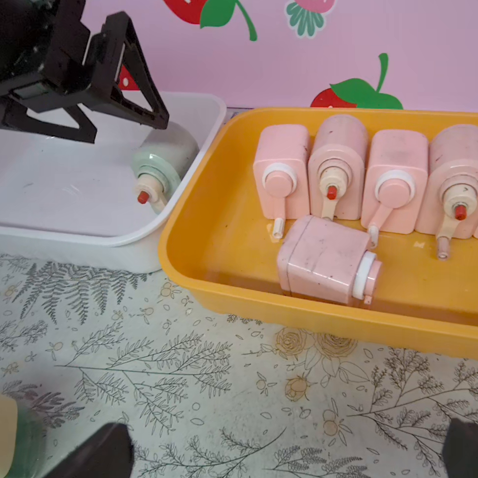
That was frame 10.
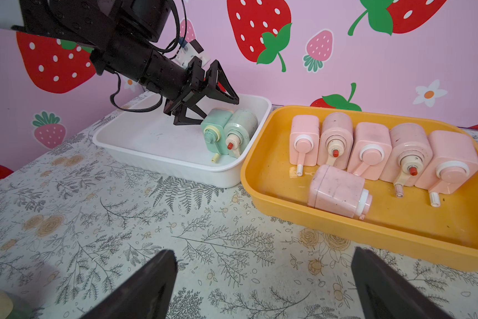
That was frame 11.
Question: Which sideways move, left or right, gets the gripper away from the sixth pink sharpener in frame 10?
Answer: Left.

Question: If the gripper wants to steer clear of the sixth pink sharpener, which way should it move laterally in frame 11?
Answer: Left.

